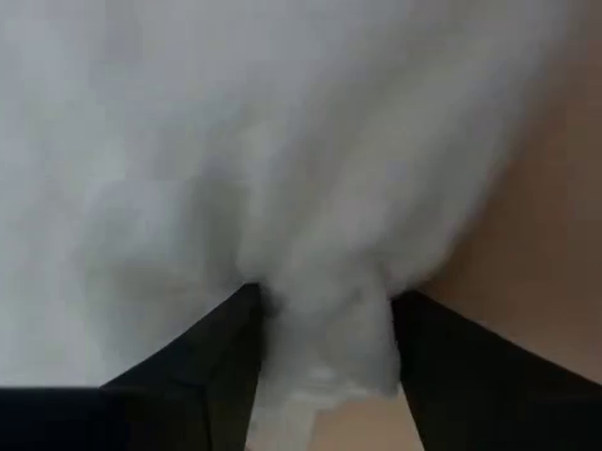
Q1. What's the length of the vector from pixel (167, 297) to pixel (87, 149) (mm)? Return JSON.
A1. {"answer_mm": 59}

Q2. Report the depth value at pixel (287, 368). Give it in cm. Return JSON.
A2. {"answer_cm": 11.1}

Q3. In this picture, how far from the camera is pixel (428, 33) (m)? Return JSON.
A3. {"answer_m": 0.090}

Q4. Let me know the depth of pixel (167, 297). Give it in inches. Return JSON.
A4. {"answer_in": 5.2}

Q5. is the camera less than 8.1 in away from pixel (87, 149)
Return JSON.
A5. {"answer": true}

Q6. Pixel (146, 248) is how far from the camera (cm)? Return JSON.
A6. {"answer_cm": 12.8}

